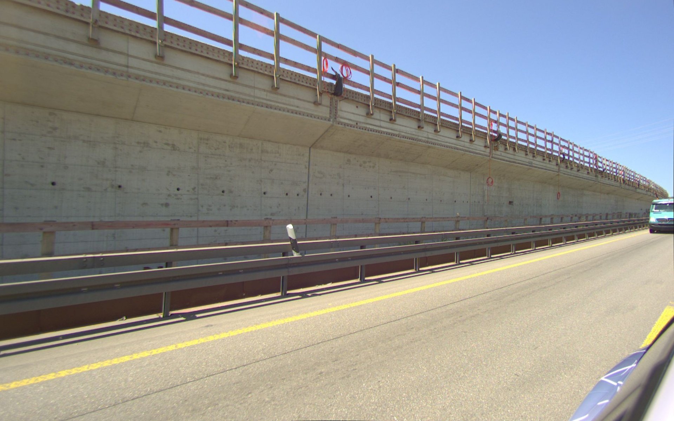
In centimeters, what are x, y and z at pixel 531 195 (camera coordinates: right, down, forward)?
(1271, -65, 2228)

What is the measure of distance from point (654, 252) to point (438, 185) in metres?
7.68

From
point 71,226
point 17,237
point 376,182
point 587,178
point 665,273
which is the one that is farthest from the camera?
point 587,178

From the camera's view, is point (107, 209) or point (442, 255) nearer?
point (107, 209)

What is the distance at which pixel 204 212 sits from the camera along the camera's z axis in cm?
874

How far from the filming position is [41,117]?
6713 mm

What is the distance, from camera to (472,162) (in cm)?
1637

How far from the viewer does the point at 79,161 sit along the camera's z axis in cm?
711

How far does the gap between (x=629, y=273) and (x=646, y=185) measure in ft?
162

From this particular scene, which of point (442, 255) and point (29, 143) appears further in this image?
point (442, 255)

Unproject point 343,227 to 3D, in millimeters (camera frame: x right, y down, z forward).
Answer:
(357, 695, 11734)

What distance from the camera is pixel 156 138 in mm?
8035

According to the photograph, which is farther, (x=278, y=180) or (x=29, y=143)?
(x=278, y=180)

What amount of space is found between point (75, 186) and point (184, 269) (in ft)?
9.29

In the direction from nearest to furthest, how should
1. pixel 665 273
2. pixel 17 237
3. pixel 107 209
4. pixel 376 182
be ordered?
pixel 17 237 → pixel 107 209 → pixel 665 273 → pixel 376 182

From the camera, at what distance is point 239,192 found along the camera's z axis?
937 centimetres

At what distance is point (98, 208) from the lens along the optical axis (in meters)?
7.32

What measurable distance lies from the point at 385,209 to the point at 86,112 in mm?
9433

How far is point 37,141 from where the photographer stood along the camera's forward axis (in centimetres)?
669

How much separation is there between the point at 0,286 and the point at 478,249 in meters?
12.6

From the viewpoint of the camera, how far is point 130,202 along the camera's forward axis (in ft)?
25.3

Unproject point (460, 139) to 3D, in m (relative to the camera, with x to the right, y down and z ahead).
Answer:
(5.37, -2.71, 14.66)

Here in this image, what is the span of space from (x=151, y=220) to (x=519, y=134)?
18.0 metres
